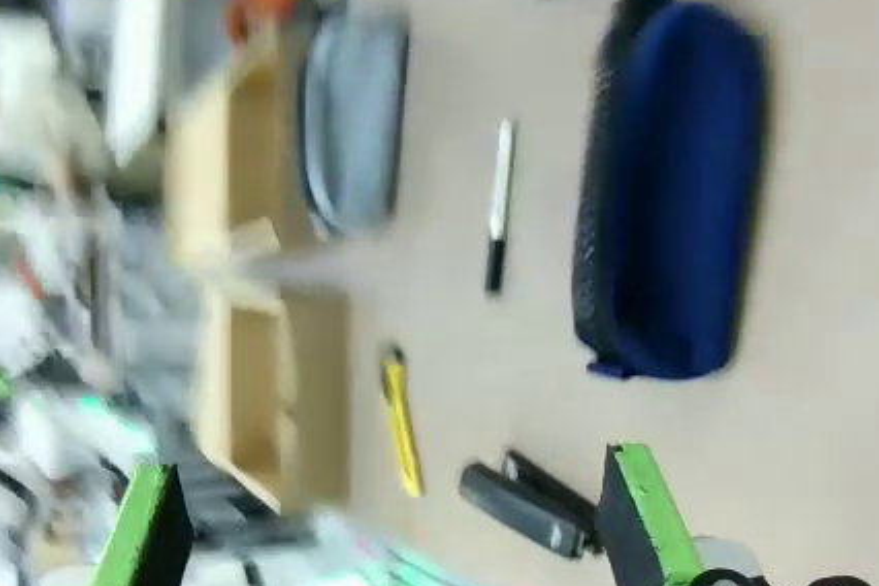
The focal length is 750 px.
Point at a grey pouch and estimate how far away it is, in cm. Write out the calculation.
Pixel: (353, 75)
Endpoints: (340, 234), (357, 14)
Size in the image = √((357 − 340)² + (234 − 14)²) = 221 px
Actual size ≈ 22.2 cm
Depth = focal length × actual size ÷ size in the image = 750 × 22.2 ÷ 221 = 75.3 cm
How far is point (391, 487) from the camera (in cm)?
75.8
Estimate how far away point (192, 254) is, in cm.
108.3
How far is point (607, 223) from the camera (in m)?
0.382
